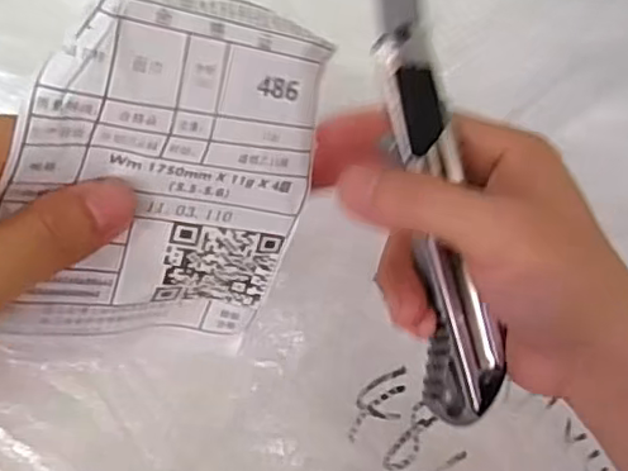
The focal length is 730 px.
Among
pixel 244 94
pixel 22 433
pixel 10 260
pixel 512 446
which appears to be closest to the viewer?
pixel 10 260

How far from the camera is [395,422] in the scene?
1.069 feet

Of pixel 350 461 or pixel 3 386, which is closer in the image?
pixel 3 386

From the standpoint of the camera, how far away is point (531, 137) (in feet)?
0.841

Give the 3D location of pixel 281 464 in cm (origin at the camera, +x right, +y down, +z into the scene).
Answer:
(-1.1, 9.0, 29.9)

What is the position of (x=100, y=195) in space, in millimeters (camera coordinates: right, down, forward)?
(-64, -13, 237)

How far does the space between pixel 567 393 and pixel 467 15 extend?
26.6 centimetres

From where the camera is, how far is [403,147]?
249mm

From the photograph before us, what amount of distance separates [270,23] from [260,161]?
0.046m

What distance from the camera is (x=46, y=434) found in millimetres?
277

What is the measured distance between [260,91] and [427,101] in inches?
2.22

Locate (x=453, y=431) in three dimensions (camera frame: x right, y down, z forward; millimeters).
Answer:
(66, 91, 340)

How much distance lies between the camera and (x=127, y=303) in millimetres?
266

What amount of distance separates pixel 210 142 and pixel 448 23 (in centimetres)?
24.6

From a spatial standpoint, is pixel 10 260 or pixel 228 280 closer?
pixel 10 260

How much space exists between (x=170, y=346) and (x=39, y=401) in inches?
1.84

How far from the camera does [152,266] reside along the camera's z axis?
26.4 cm

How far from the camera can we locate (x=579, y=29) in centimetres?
45.1

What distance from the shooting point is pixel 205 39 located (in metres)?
0.229

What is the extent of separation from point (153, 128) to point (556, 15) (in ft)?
1.049

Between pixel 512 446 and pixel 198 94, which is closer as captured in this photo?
pixel 198 94

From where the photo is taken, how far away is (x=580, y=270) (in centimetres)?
23.4

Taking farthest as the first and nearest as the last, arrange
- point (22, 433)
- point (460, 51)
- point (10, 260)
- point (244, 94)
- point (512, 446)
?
point (460, 51) → point (512, 446) → point (22, 433) → point (244, 94) → point (10, 260)
